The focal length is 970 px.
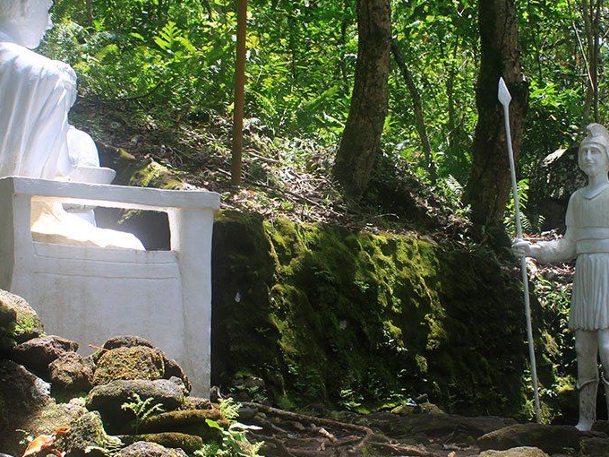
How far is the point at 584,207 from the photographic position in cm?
774

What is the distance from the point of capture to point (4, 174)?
5.52 m

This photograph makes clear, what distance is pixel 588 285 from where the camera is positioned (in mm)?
7617

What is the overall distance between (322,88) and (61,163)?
290 inches

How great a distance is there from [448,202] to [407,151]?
2898 millimetres

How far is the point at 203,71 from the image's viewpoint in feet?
33.1

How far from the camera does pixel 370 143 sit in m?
9.63

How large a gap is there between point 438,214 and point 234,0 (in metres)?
5.36

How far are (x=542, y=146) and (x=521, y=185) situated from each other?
4.34 ft

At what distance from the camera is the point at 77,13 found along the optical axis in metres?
17.8

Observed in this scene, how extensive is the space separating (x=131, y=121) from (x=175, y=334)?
173 inches

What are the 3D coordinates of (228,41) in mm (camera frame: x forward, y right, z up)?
(10456, -807, 2004)

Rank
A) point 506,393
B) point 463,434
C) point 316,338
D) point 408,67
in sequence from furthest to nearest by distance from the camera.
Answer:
point 408,67 > point 506,393 > point 316,338 > point 463,434

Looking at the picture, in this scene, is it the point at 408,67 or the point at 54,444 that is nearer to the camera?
the point at 54,444

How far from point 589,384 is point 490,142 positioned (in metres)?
3.46

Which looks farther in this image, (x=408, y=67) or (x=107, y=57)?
(x=408, y=67)

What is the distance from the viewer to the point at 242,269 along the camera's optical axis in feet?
24.4

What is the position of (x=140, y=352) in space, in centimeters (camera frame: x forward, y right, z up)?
(407, -68, -51)

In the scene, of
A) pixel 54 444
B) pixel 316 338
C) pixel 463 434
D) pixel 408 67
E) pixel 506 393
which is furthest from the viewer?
pixel 408 67

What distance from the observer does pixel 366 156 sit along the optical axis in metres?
9.66

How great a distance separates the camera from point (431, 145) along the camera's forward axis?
14.8 metres

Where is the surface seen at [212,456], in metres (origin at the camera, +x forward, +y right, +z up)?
(3.44, -0.32, -0.80)

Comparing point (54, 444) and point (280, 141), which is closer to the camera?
point (54, 444)
